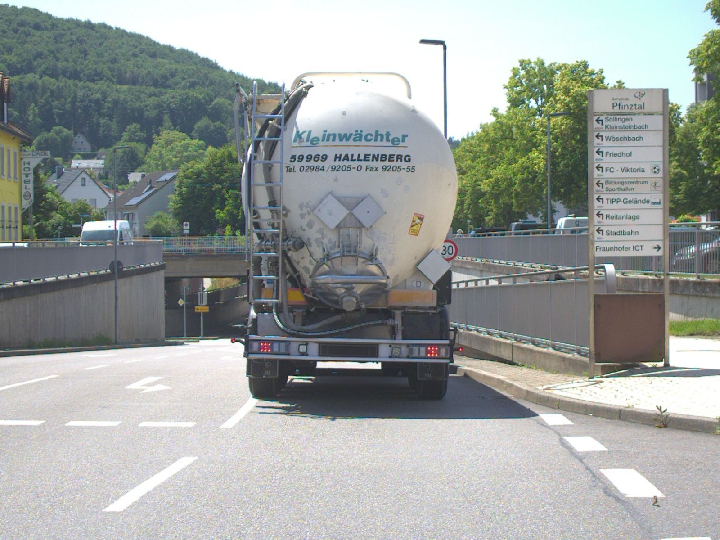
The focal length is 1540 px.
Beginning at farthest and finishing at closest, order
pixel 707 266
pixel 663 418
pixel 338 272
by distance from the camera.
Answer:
pixel 707 266
pixel 338 272
pixel 663 418

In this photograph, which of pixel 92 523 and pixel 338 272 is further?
pixel 338 272

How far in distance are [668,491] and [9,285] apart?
35.0m

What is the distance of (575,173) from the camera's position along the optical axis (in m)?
55.1

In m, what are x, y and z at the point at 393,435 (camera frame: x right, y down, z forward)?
(0.31, 1.56, 14.63)

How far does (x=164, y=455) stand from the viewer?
41.5 feet

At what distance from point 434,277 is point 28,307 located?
29099 mm

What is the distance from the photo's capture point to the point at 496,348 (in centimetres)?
3462

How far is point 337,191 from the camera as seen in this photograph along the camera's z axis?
55.8 feet

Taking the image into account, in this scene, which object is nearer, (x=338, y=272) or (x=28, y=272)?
(x=338, y=272)

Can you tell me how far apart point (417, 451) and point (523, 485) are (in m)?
2.63

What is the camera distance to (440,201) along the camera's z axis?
1724 centimetres

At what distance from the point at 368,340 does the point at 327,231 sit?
4.31ft

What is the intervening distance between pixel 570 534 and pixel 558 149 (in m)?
47.4

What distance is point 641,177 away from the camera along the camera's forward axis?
19.8 m

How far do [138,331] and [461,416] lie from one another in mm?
53953

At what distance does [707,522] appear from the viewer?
28.5ft

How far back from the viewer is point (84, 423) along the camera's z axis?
15.6 metres

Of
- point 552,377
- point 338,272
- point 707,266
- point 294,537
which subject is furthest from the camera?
point 707,266

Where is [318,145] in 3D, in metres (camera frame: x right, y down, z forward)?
(-0.46, -1.38, 17.10)

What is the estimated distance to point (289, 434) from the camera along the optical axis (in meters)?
14.7

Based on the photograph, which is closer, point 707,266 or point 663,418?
point 663,418

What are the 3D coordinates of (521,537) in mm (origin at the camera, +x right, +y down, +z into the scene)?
(870, 1433, 8306)
